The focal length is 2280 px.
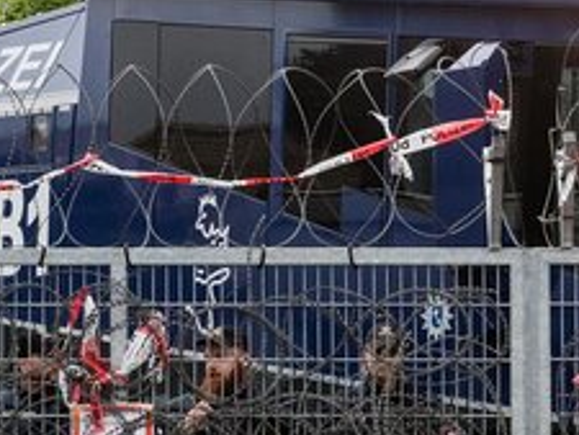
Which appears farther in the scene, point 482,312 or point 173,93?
point 173,93

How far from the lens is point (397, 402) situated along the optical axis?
27.8 feet

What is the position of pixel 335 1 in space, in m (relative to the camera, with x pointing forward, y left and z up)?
(11.19, -0.23, 1.05)

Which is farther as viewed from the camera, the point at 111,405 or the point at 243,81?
the point at 243,81

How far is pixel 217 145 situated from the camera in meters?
11.4

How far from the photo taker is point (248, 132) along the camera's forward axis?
11.3 meters

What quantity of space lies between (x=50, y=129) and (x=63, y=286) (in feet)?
11.3

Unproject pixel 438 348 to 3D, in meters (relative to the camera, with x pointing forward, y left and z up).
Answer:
(8.48, -0.56, -0.49)

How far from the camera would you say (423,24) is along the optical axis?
11.1 metres

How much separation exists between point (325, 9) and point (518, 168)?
1280 mm

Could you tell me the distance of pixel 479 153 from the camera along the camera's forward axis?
35.1ft

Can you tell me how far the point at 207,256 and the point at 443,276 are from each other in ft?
3.23

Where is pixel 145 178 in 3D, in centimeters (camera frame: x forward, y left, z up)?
(1049, 66, 17)

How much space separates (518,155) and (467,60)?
528mm

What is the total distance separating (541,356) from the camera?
8367 mm

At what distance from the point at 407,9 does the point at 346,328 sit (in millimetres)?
2935

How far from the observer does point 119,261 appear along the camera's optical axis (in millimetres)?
8515

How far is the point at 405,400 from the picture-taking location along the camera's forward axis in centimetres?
847

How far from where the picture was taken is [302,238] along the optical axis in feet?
36.2

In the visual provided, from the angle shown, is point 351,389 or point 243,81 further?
point 243,81

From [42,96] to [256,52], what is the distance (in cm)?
148
